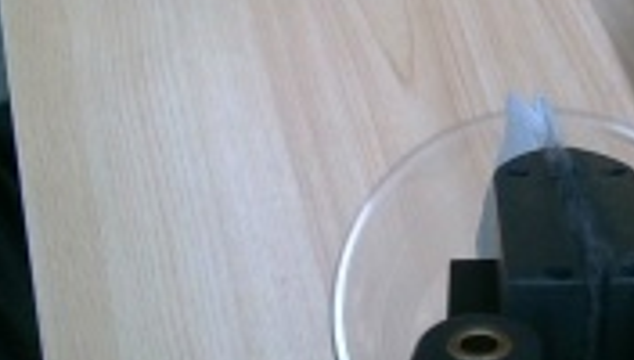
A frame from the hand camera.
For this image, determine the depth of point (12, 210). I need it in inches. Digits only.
13.5
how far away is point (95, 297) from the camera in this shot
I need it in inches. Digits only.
9.8
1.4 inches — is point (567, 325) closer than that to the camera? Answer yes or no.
No.
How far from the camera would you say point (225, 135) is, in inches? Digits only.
10.2
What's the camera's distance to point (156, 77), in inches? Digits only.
10.7
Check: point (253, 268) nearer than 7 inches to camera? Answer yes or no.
No.
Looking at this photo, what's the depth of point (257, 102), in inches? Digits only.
10.2
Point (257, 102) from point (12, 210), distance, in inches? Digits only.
5.3
